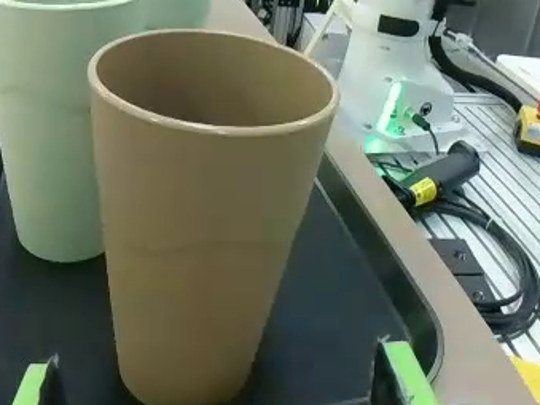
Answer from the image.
(1) Between the tray at (23, 308) and the tan cup at (193, 227), which is nearer the lens?
Solution: The tan cup
(2) Would you mind estimating how wide the tan cup at (193, 227) is?
Solution: Approximately 2.8 inches
